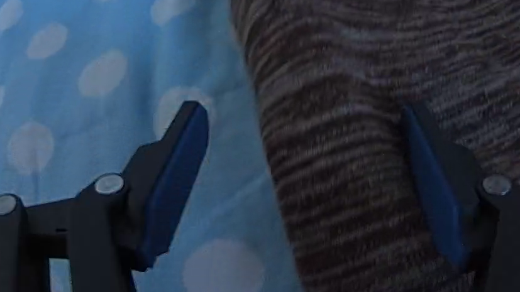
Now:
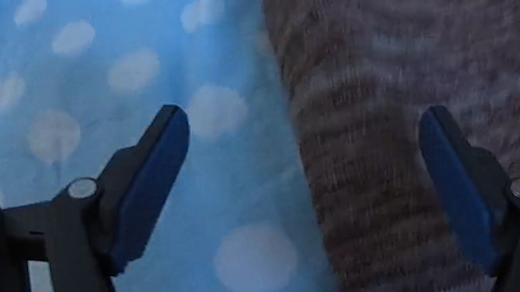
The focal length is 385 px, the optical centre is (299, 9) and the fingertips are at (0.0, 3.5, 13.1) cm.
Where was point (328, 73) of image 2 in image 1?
[293, 72]
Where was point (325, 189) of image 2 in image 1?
[294, 205]
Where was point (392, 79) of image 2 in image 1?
[367, 73]
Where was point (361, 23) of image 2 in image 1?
[331, 10]
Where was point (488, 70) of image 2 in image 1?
[479, 57]
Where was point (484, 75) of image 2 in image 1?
[474, 65]
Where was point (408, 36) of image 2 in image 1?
[385, 22]
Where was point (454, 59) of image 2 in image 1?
[440, 45]
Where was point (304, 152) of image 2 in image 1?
[271, 161]
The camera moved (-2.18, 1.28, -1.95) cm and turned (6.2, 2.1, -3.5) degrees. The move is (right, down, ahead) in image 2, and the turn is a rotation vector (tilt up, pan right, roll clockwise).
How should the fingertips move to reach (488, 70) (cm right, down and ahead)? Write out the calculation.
In image 1: (479, 57)
Lens distortion: noticeable, but triangulation still works here
Corrected for the turn = (479, 57) rotated by (-6.2, -2.1, 3.5) degrees = (461, 110)
Parallax in y = 110 - 70 = 40 px
Pixels from centre = 110 - 9 = 101 px
Depth = (focal length · move down - pixels from centre · move ahead) / parallax = (385 · 1.28 - 101 · (-1.95)) / 40 = (492.8 - (-196.95)) / 40 = 689.75 / 40 = 17.2 cm
Right of the camera ≈ 9.3 cm
Down from the camera ≈ 3.0 cm
Offset = (right, down, depth) - fingertips = (9.3, 3.0, 17.2) - (0.0, 3.5, 13.1) = (9.3, -0.5, 4.1) cm
Would closing now pinch that exact spot? no
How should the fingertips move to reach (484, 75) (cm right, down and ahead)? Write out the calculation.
In image 1: (474, 65)
Lens distortion: noticeable, but triangulation still works here
Corrected for the turn = (474, 65) rotated by (-6.2, -2.1, 3.5) degrees = (456, 117)
Parallax in y = 117 - 75 = 42 px
Pixels from centre = 117 - 9 = 108 px
Depth = (focal length · move down - pixels from centre · move ahead) / parallax = (385 · 1.28 - 108 · (-1.95)) / 42 = (492.8 - (-210.6)) / 42 = 703.4 / 42 = 16.7 cm
Right of the camera ≈ 8.8 cm
Down from the camera ≈ 3.2 cm
Offset = (right, down, depth) - fingertips = (8.8, 3.2, 16.7) - (0.0, 3.5, 13.1) = (8.8, -0.3, 3.6) cm
Would closing now pinch that exact spot? no
